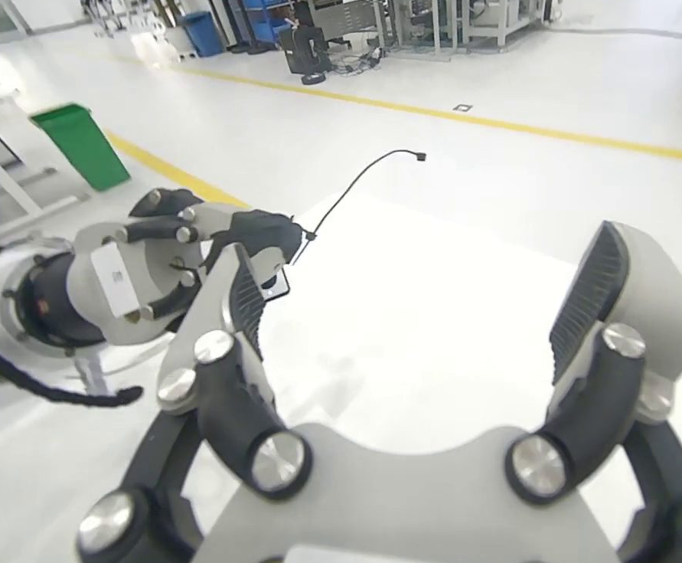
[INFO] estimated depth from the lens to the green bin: 2222 mm
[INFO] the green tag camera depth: not in view
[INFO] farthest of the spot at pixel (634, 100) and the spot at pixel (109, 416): the spot at pixel (634, 100)
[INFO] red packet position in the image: not in view
